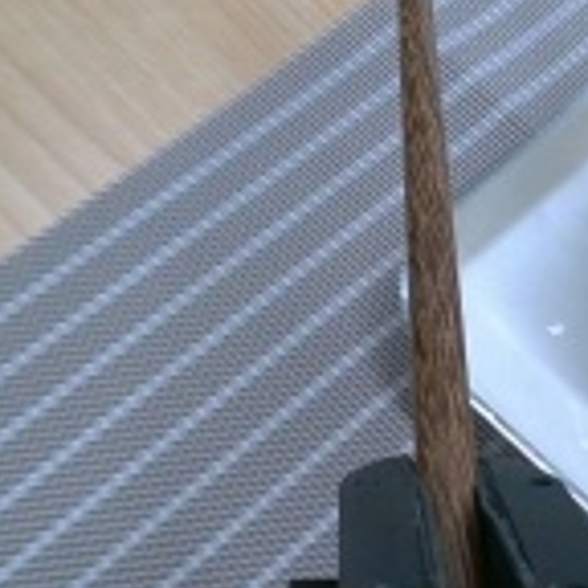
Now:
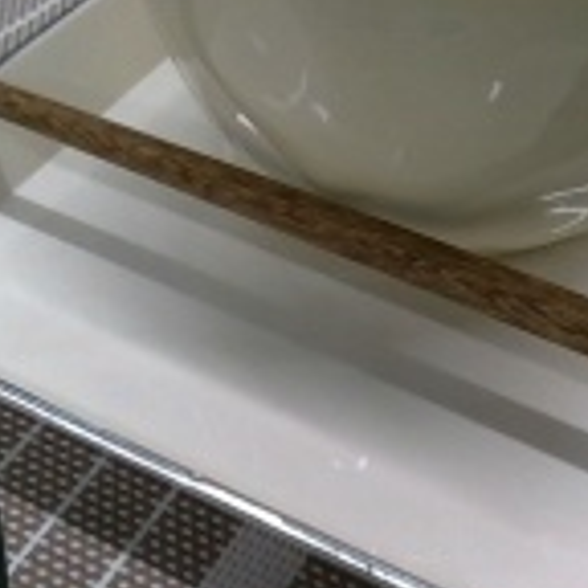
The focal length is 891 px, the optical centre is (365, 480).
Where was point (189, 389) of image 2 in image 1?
out of view
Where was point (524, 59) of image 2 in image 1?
out of view
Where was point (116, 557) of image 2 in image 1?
hidden
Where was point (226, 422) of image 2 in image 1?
out of view
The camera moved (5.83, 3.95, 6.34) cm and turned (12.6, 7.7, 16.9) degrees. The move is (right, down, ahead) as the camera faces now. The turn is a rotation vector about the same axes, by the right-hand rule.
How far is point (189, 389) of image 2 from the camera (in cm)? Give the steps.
Same point in image 1: out of view, so can't triangulate
Depth ≈ 14.4 cm
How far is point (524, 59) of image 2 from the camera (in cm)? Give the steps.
Same point in image 1: out of view, so can't triangulate
Depth ≈ 10.2 cm
